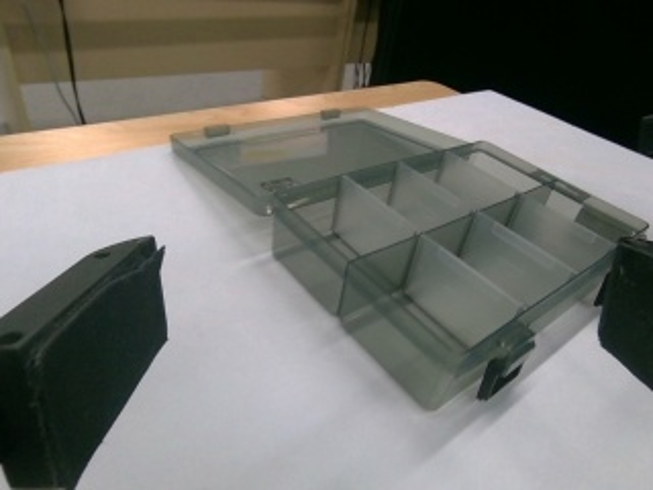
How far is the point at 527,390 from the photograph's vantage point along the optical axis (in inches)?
8.19

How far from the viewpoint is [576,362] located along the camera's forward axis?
0.226 meters

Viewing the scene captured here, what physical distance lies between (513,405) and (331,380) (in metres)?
0.084

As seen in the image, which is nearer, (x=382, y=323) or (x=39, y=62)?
(x=382, y=323)

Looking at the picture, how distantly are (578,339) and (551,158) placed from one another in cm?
26.7

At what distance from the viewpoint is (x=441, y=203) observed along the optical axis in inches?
10.71

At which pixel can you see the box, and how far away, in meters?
(431, 254), 0.223 meters

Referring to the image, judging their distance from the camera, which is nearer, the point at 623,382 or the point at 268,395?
the point at 268,395

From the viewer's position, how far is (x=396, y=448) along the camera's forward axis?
17.7 cm

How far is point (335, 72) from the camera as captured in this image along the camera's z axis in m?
1.837

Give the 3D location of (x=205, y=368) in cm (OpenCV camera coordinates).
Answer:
(-5.3, 5.4, 19.4)

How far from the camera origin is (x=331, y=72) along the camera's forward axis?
1841 mm

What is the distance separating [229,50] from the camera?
1.547 metres

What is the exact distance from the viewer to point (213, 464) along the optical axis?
162 mm

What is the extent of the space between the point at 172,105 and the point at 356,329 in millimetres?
2174

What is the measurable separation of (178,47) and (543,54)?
1.098 m

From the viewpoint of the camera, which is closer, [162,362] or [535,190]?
[162,362]

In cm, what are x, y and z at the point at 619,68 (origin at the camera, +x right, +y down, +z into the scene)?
(59.5, -35.9, 88.3)
